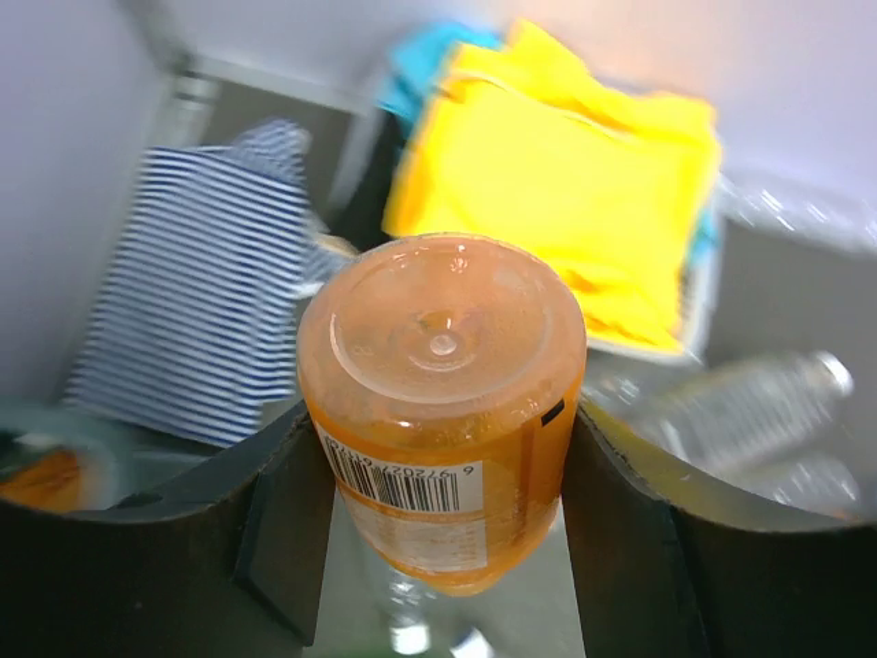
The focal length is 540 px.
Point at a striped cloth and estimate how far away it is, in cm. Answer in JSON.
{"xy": [189, 346], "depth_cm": 52.7}
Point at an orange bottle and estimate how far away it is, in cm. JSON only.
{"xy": [443, 346], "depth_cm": 10.8}
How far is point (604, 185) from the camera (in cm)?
50.0
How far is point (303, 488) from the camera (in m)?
0.107
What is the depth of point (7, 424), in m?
0.191
